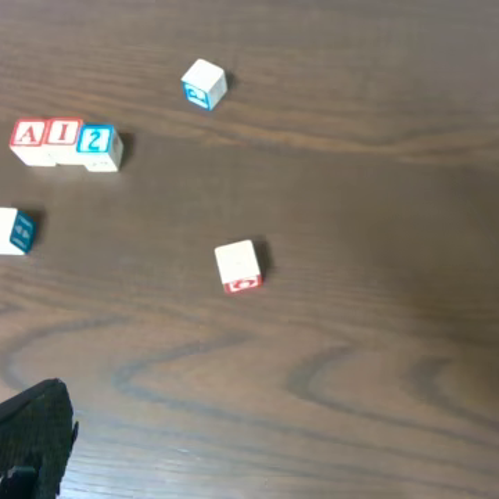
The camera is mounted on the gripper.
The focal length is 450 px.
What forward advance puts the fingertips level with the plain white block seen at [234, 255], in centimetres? 25.0cm
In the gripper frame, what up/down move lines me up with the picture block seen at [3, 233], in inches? down: 2.7in
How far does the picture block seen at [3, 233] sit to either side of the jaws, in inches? left: 9.0in
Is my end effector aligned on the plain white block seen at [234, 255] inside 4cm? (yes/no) no
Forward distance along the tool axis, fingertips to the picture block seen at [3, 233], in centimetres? 26.1cm
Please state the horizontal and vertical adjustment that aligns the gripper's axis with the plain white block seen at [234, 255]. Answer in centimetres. left: 4.1cm, down: 8.3cm
